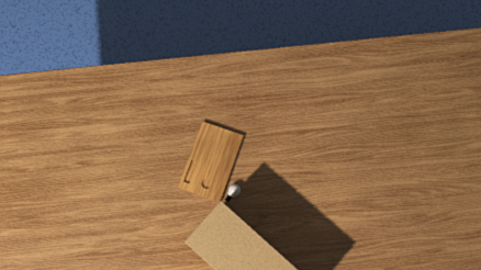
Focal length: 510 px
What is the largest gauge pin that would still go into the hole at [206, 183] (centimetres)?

1.9 cm.

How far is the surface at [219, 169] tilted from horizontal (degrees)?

0°.

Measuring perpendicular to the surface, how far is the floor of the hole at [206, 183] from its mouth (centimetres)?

0.4 cm.

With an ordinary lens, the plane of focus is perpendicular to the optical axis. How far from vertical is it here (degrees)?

80°.

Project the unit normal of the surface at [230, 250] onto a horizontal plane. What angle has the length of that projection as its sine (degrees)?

0°.

